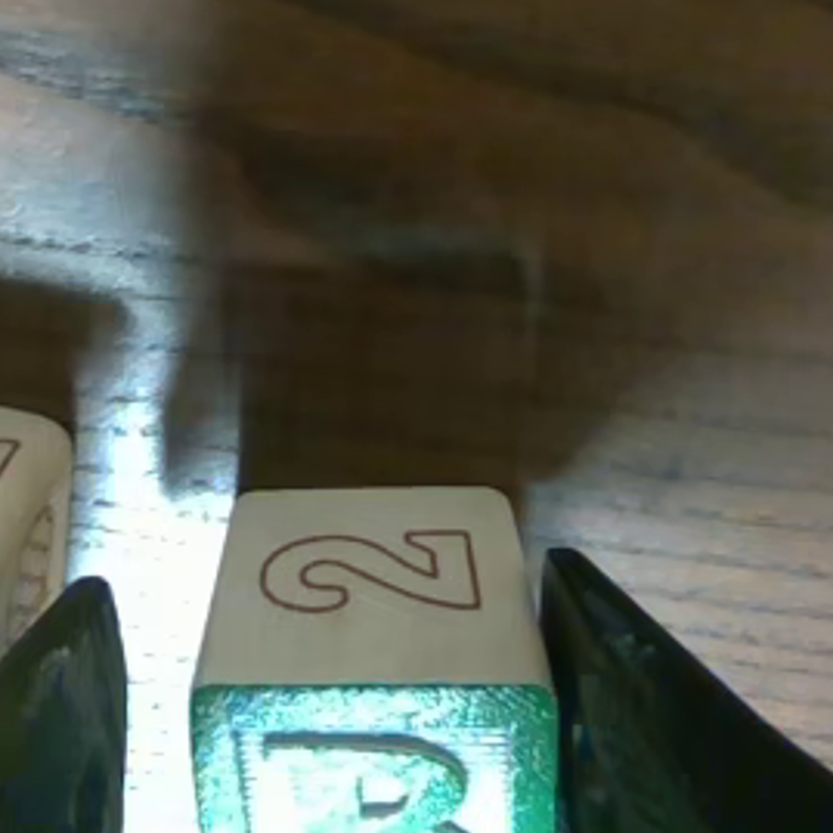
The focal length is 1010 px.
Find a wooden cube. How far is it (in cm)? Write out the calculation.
Position in the image: (370, 698)
Edge pixels: (199, 668), (546, 668)
Apparent size = 546 - 199 = 347 px
Actual size ≈ 2.8 cm
Distance from the camera = focal length * actual size / apparent size = 1010 * 2.8 / 347 = 8.1 cm
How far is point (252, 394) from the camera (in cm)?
10.5
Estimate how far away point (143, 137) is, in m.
0.10
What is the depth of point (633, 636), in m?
0.07
